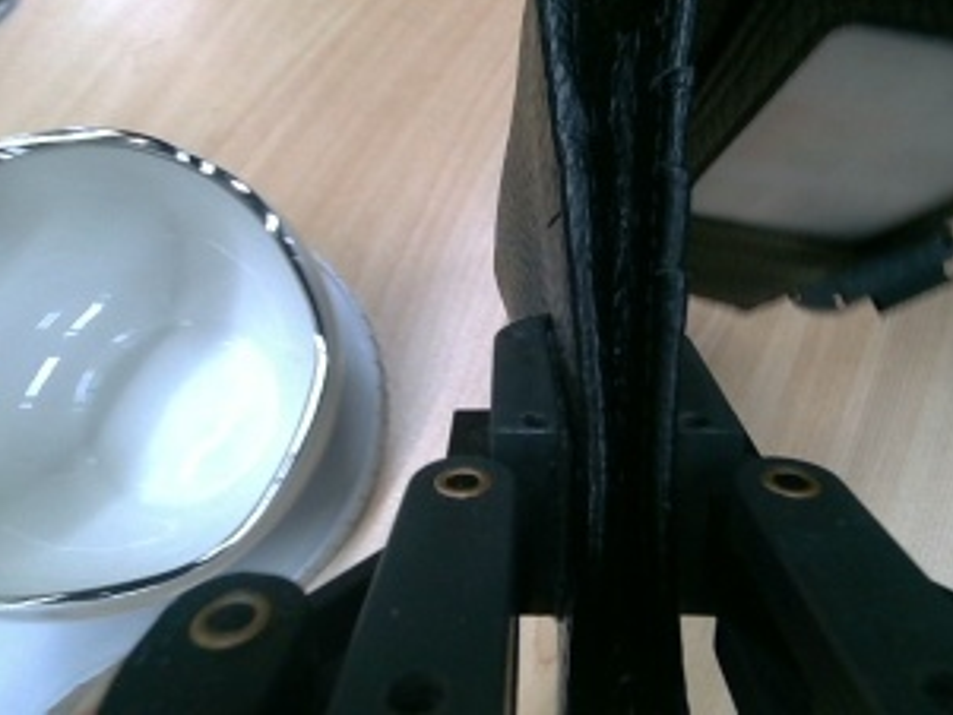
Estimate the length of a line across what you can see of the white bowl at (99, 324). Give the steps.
True size ≈ 12.5 cm
Edges: (107, 131), (107, 605)
Apparent size = 605 − 131 = 474 px
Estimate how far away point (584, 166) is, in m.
0.080
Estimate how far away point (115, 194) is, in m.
0.210
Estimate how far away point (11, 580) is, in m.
0.178
